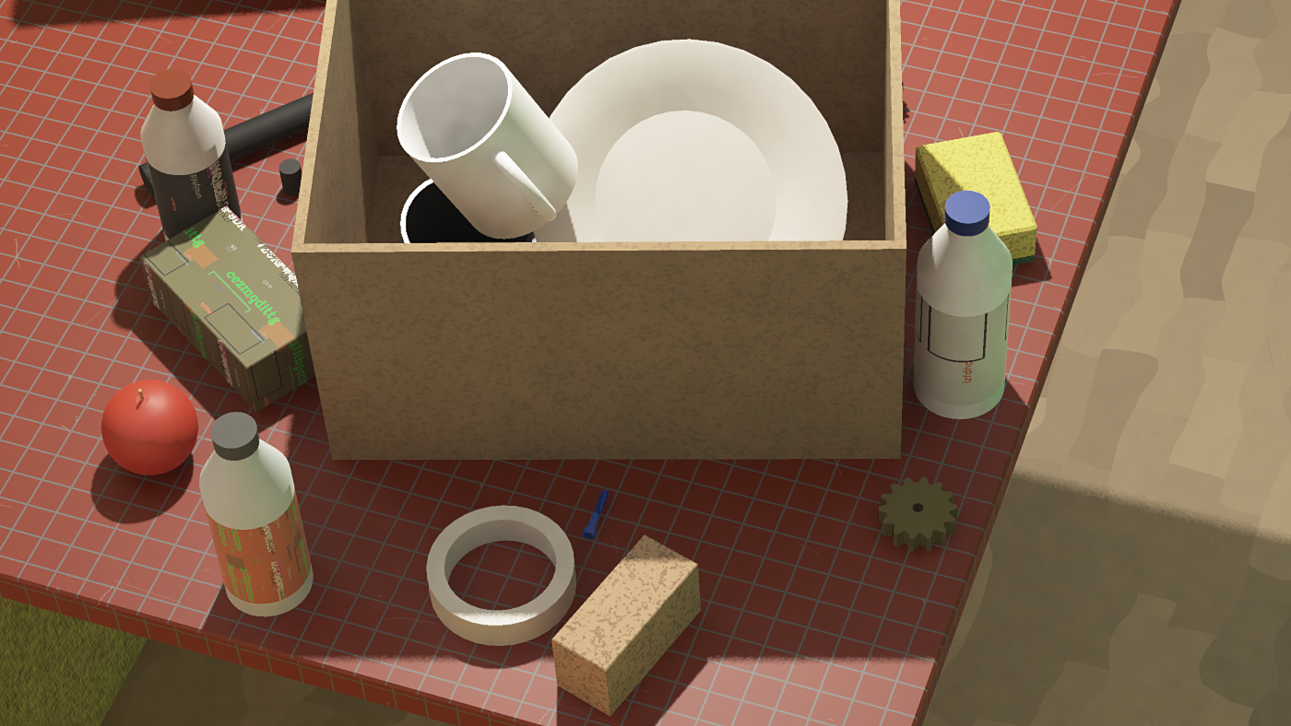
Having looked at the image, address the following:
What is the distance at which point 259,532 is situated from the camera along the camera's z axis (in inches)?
80.81

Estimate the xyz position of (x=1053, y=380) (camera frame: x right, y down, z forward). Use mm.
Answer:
(444, 20, 3407)

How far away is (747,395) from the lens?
7.012 ft

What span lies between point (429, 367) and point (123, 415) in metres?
0.22

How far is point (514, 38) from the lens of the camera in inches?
90.18

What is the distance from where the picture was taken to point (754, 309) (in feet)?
6.78

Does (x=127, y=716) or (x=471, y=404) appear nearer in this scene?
(x=471, y=404)

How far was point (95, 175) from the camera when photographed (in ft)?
7.86

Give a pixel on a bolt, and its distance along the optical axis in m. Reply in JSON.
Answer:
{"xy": [596, 516], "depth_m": 2.156}

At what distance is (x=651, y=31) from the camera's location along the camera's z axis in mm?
2281

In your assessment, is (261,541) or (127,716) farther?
(127,716)

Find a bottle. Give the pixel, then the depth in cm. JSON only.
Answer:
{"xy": [254, 520], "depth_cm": 204.2}

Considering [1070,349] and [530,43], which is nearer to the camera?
[530,43]

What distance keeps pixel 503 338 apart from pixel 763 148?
0.25 metres

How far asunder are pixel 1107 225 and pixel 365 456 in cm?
154.3

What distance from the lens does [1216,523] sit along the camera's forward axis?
327.4 centimetres

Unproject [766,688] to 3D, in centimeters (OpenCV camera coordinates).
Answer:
(8.0, 21.5, 206.8)

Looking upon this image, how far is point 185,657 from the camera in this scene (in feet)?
10.58

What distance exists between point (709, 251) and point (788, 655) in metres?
0.28
